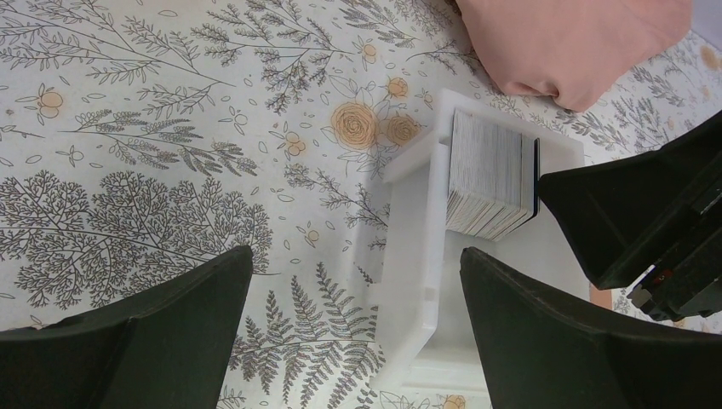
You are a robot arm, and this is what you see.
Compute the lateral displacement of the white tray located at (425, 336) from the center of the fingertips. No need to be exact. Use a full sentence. The left/right displacement of the white tray located at (425, 336) relative to the tool tip is 3 cm to the right.
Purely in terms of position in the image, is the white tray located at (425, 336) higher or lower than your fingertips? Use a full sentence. The white tray located at (425, 336) is lower in the image.
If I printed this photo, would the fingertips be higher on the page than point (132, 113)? No.
